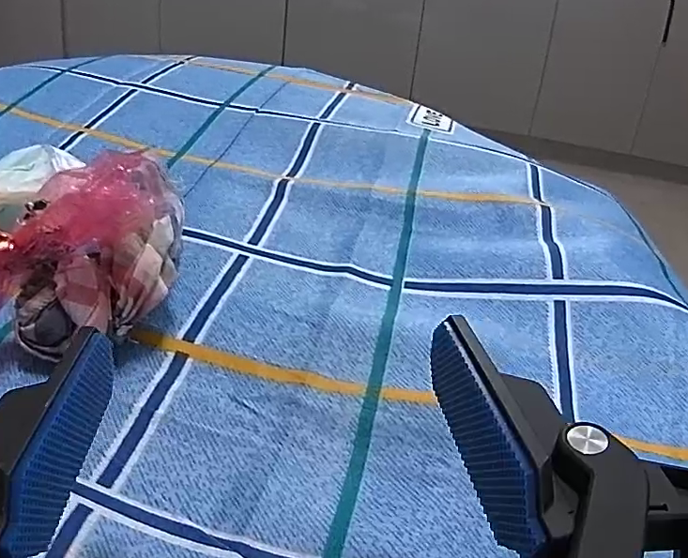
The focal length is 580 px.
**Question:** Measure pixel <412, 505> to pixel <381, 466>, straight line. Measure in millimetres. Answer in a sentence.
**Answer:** Going straight from pixel <412, 505> to pixel <381, 466> covers 19 mm.

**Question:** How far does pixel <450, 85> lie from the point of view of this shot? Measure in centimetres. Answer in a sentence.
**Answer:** The camera is separated from pixel <450, 85> by 182.0 cm.

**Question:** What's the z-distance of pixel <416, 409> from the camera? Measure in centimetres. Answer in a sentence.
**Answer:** Pixel <416, 409> sits 21.9 cm from the camera.

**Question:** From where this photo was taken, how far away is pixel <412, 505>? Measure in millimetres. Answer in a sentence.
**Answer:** From where the picture was taken, pixel <412, 505> is about 184 mm away.

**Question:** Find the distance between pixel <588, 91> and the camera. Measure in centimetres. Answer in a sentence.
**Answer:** Relative to the camera, pixel <588, 91> sits at a depth of 178.3 cm.

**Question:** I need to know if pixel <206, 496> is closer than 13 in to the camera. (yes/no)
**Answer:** yes

